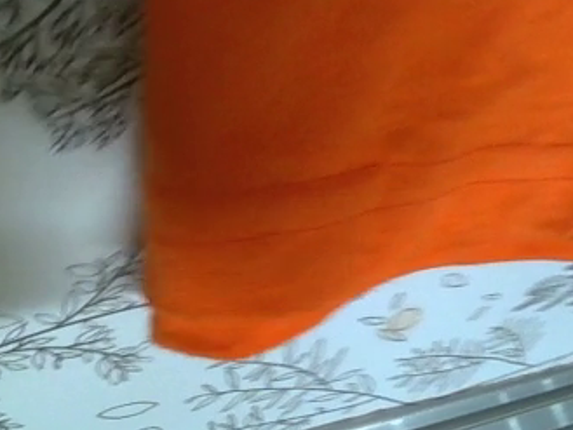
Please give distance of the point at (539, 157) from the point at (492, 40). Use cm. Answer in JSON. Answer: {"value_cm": 3.2}
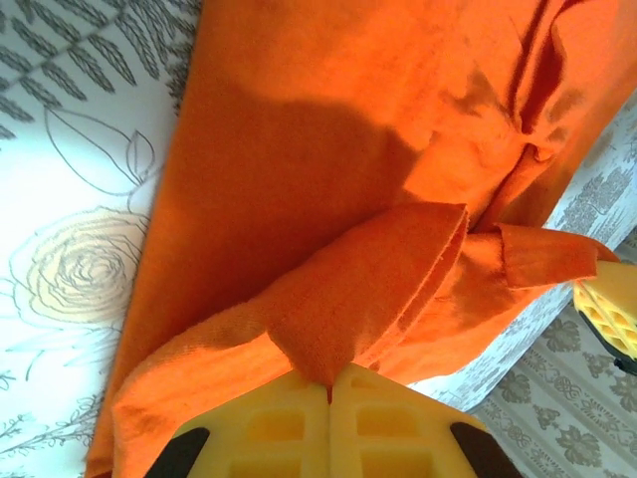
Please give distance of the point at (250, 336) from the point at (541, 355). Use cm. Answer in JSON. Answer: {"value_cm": 76.5}
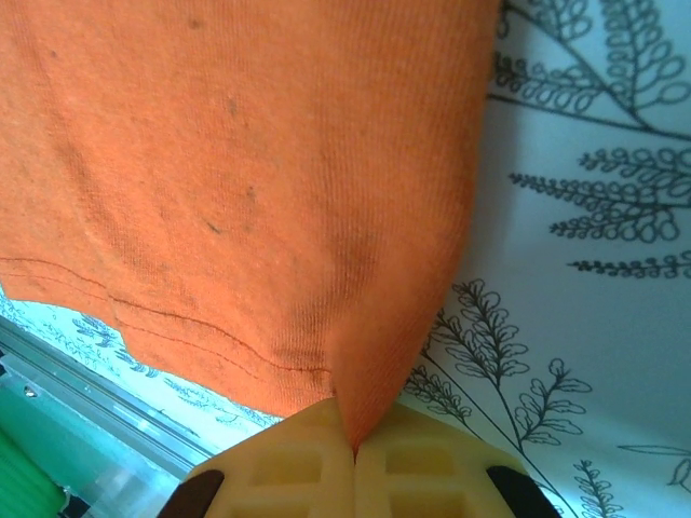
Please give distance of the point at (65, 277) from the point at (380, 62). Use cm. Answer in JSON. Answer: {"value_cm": 13.0}
